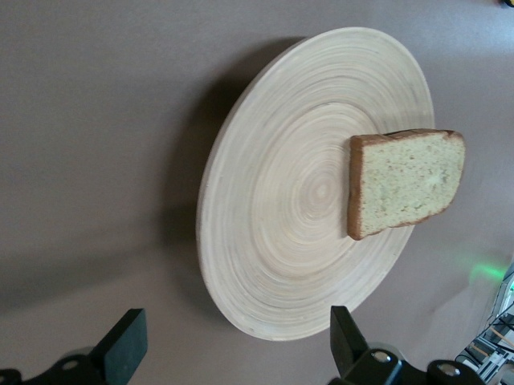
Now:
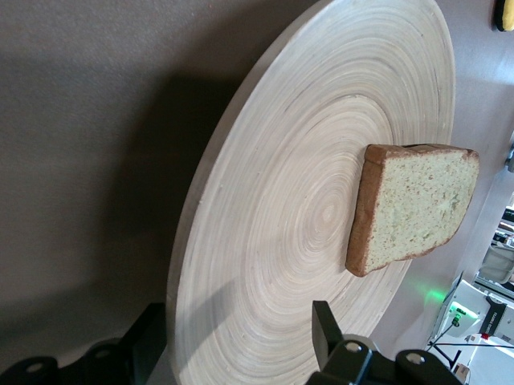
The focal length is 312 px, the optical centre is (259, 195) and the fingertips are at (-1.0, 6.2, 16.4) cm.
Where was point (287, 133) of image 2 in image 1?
[271, 137]
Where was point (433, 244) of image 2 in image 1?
[427, 213]
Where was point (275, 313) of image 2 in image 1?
[283, 263]
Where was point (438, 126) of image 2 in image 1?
[419, 114]
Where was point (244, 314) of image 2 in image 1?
[256, 260]
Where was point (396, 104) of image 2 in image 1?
[371, 103]
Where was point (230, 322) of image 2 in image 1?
[244, 263]
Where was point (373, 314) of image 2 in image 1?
[377, 272]
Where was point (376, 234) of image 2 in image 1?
[366, 206]
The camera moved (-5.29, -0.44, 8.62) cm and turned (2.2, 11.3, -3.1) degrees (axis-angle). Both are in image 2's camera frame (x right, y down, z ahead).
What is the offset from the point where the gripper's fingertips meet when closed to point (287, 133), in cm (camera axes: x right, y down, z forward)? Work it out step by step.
Match in image 1: (271, 137)
Lens distortion: small
Corrected for the turn = (271, 137) rotated by (-2.2, -11.3, 3.1) degrees = (212, 148)
Parallax in x = 212 - 287 = -75 px
Pixels from centre = 212 - 259 = -47 px
Depth = (focal length × move right - pixels from centre × move ahead) / parallax = (312 × (-5.29) - (-47) × 8.62) / (-75) = (-1650.48 - (-405.14)) / (-75) = -1245.34 / (-75) = 16.6 cm
Right of the camera = (x - centre x) × depth / focal length = (287 - 259) × 16.6 / 312 = 1.5 cm
Down from the camera = (y - centre y) × depth / focal length = (133 - 195) × 16.6 / 312 = -3.3 cm
Offset = (right, down, depth) - fingertips = (1.5, -3.3, 16.6) - (-1.0, 6.2, 16.4) = (2.5, -9.5, 0.2) cm
Is that point where the fingertips would close? no
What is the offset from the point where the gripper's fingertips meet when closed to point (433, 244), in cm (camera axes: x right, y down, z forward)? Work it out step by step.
Match in image 1: (427, 213)
Lens distortion: small
Corrected for the turn = (427, 213) rotated by (-2.2, -11.3, 3.1) degrees = (353, 230)
Parallax in x = 353 - 433 = -80 px
Pixels from centre = 353 - 259 = 94 px
Depth = (focal length × move right - pixels from centre × move ahead) / parallax = (312 × (-5.29) - 94 × 8.62) / (-80) = (-1650.48 - 810.28) / (-80) = -2460.76 / (-80) = 30.8 cm
Right of the camera = (x - centre x) × depth / focal length = (433 - 259) × 30.8 / 312 = 17.2 cm
Down from the camera = (y - centre y) × depth / focal length = (244 - 195) × 30.8 / 312 = 4.8 cm
Offset = (right, down, depth) - fingertips = (17.2, 4.8, 30.8) - (-1.0, 6.2, 16.4) = (18.2, -1.4, 14.4) cm
Is that point where the fingertips would close? no
